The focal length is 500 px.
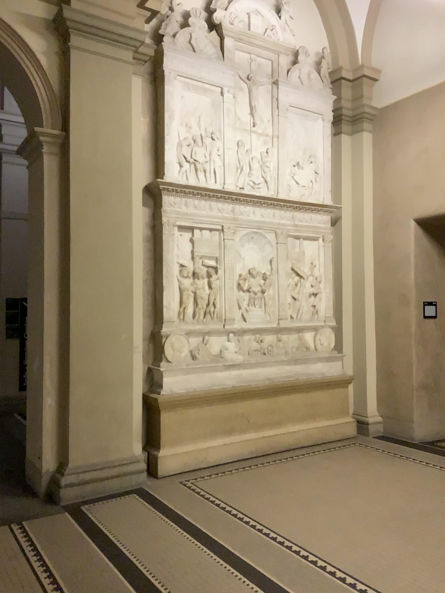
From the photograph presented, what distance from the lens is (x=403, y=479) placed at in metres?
4.53

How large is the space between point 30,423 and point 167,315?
159 cm

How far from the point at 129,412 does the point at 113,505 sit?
0.84m

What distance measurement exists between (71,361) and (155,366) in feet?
2.92

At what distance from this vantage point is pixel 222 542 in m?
3.38

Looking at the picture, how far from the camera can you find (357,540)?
3.41 meters

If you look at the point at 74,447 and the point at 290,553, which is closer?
the point at 290,553

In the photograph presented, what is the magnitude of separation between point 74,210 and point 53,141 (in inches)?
25.5

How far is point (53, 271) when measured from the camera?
4426 millimetres

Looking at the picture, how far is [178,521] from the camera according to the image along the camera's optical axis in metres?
3.69

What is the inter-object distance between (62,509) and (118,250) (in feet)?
7.35

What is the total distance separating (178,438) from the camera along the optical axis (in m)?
4.90

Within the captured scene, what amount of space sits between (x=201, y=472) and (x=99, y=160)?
3092 millimetres

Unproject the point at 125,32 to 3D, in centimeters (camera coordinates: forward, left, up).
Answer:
(457, 89, 237)

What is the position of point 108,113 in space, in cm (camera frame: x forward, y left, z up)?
(458, 104, 163)

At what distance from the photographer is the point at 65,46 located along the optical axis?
4.39 meters

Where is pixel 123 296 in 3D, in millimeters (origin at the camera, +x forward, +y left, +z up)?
(4613, 919, -60)

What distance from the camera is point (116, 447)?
14.8ft

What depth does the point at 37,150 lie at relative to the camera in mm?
4438
